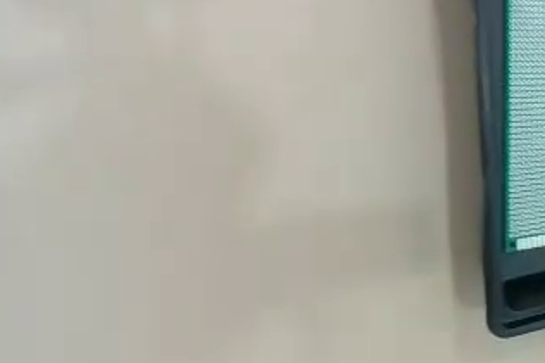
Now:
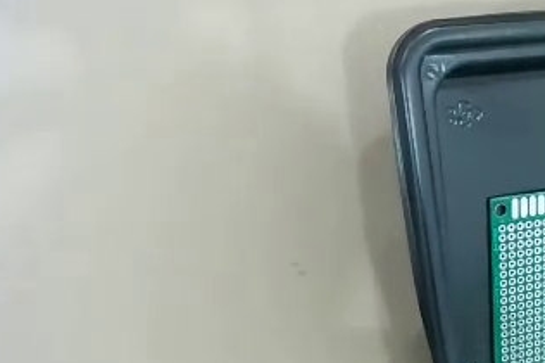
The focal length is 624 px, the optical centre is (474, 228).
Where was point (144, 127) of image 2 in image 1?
out of view
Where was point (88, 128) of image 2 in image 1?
out of view
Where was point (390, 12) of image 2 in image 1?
out of view
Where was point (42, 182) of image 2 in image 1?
out of view
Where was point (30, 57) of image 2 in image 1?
out of view
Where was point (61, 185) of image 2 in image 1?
out of view
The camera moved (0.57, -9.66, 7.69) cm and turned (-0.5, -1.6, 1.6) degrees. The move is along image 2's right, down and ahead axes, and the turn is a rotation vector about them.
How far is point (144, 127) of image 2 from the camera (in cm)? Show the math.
Same point in image 1: out of view, so can't triangulate
Estimated depth ≈ 11.9 cm
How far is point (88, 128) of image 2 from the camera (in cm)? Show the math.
Same point in image 1: out of view, so can't triangulate
Estimated depth ≈ 11.4 cm
